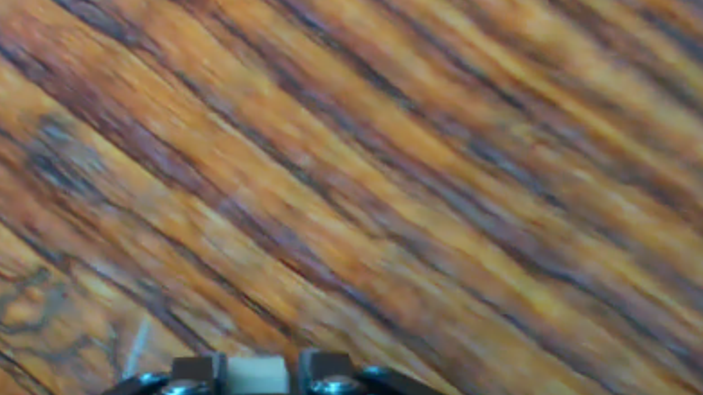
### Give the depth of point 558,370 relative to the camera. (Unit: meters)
0.29 m

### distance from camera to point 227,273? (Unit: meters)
0.27 m

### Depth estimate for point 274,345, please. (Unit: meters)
0.28 m

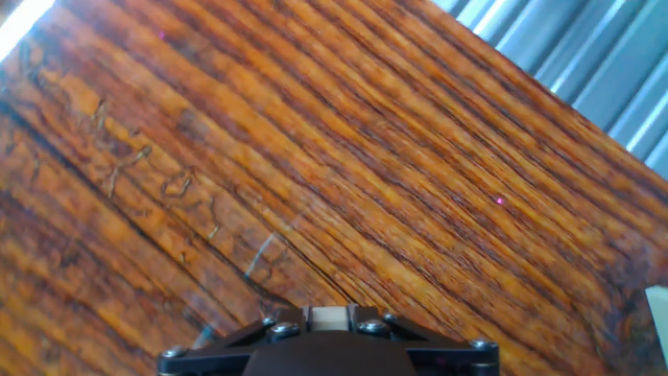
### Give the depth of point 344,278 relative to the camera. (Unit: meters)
0.39 m

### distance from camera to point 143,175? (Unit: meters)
0.38 m

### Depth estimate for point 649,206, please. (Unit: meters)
0.39 m

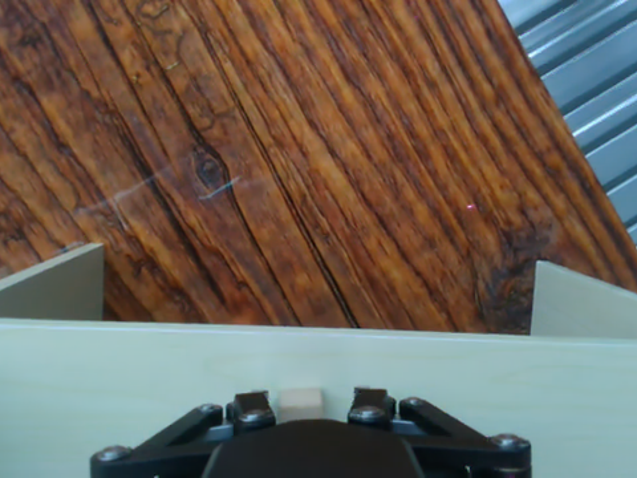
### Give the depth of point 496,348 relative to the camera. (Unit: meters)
0.27 m

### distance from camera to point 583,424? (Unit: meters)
0.28 m

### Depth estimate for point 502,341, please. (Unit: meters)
0.27 m

